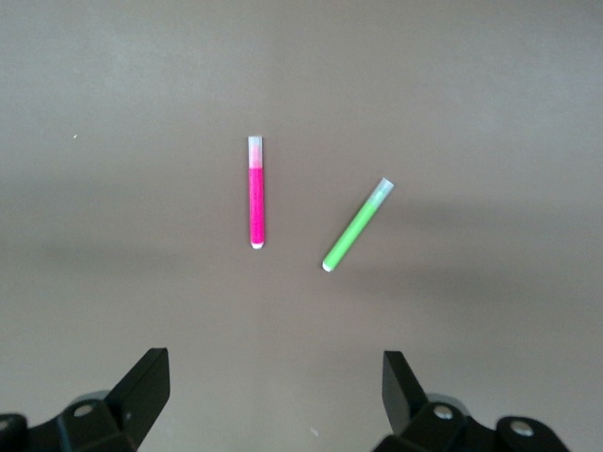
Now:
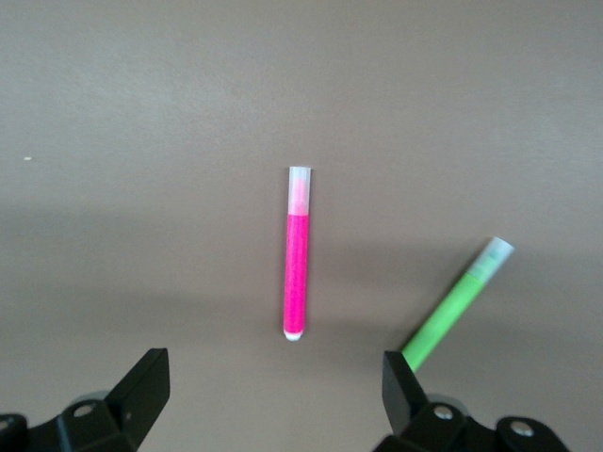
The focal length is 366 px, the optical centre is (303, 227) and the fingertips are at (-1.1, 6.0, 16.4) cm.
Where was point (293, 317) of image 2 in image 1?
[257, 234]
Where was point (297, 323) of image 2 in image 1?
[259, 238]
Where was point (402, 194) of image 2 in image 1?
[323, 152]
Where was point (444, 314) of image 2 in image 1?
[351, 230]
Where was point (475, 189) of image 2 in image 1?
[369, 147]
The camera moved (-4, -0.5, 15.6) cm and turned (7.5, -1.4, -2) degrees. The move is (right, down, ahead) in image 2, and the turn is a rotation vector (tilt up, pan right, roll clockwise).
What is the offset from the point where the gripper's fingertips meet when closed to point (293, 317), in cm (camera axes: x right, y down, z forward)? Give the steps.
In image 1: (257, 234)
Lens distortion: small
With the camera's turn undone = (257, 234) rotated by (-7.5, 1.4, 2) degrees = (265, 281)
Parallax in y = 281 - 317 = -36 px
Pixels from centre = 281 - 227 = 54 px
Depth = (focal length × move down - pixels from centre × move ahead) / parallax = (366 × (-0.5) - 54 × 15.6) / (-36) = (-183 - 842.4) / (-36) = -1025.4 / (-36) = 28.5 cm
Right of the camera = (x - centre x) × depth / focal length = (293 - 303) × 28.5 / 366 = -0.8 cm
Down from the camera = (y - centre y) × depth / focal length = (317 - 227) × 28.5 / 366 = 7.0 cm
Offset = (right, down, depth) - fingertips = (-0.8, 7.0, 28.5) - (-1.1, 6.0, 16.4) = (0.3, 1.0, 12.1) cm
Between the fingers? no
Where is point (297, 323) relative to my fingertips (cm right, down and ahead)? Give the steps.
In image 1: (259, 238)
Lens distortion: small
With the camera's turn undone = (259, 238) rotated by (-7.5, 1.4, 2) degrees = (266, 285)
Parallax in y = 285 - 323 = -38 px
Pixels from centre = 285 - 227 = 58 px
Depth = (focal length × move down - pixels from centre × move ahead) / parallax = (366 × (-0.5) - 58 × 15.6) / (-38) = (-183 - 904.8) / (-38) = -1087.8 / (-38) = 28.6 cm
Right of the camera = (x - centre x) × depth / focal length = (297 - 303) × 28.6 / 366 = -0.5 cm
Down from the camera = (y - centre y) × depth / focal length = (323 - 227) × 28.6 / 366 = 7.5 cm
Offset = (right, down, depth) - fingertips = (-0.5, 7.5, 28.6) - (-1.1, 6.0, 16.4) = (0.6, 1.5, 12.2) cm
Between the fingers? no
